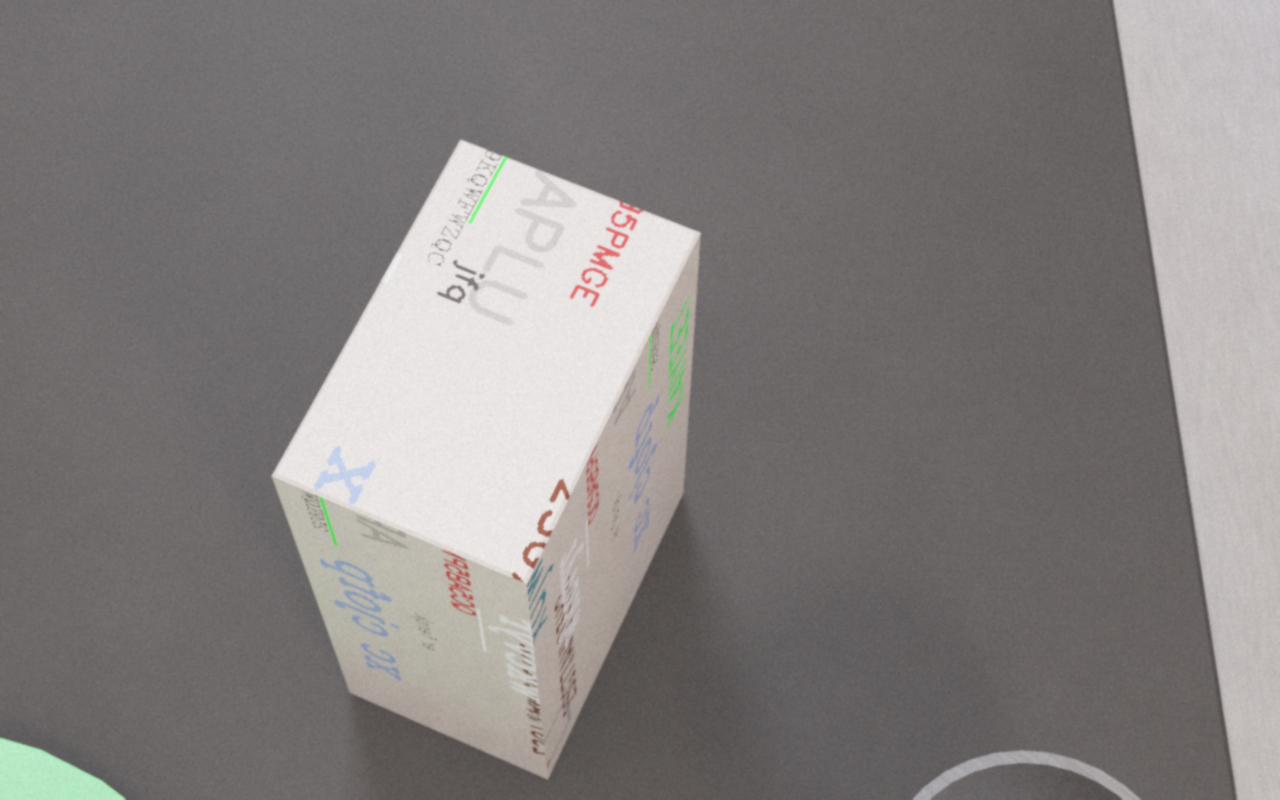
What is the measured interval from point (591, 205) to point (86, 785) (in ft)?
0.734

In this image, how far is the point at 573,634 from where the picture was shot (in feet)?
1.869

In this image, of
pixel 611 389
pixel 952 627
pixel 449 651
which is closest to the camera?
pixel 611 389

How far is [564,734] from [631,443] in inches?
4.61

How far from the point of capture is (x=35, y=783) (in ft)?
1.996

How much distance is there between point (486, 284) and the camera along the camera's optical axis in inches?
20.20

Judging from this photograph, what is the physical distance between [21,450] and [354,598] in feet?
0.554

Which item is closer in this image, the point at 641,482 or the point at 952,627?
the point at 641,482

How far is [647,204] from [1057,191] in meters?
0.132

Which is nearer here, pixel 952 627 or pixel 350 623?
pixel 350 623

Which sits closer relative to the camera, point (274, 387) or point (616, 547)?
point (616, 547)

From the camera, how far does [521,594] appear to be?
0.490 metres

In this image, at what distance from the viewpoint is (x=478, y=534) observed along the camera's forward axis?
48.6 cm

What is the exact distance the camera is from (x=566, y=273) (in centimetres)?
51.5

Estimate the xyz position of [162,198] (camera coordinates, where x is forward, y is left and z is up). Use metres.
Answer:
(0.705, 0.152, 0.064)

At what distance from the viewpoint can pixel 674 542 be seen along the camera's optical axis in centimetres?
65.6

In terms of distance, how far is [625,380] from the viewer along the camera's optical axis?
50.3cm

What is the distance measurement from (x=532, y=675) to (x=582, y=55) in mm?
262

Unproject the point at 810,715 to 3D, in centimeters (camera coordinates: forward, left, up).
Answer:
(63.4, -4.9, -9.0)

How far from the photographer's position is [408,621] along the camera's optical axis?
1.794 ft

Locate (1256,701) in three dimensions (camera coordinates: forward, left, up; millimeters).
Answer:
(1311, -366, -179)

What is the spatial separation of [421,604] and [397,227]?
0.202 metres

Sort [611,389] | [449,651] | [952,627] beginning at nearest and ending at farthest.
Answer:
[611,389]
[449,651]
[952,627]
